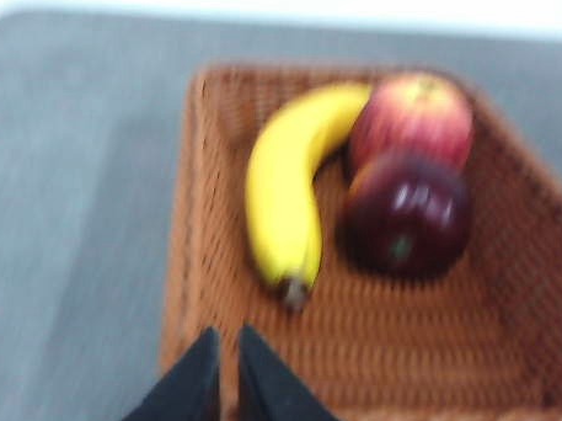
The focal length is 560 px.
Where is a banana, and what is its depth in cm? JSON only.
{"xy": [285, 190], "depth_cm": 30.2}
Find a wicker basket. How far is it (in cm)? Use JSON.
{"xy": [197, 208], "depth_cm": 25.6}
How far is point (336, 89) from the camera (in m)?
0.403
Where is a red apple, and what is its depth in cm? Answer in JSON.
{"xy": [415, 117], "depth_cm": 32.3}
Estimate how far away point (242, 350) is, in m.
0.109
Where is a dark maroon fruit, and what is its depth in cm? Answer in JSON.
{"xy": [405, 216], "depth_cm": 27.7}
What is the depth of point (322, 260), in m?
0.321
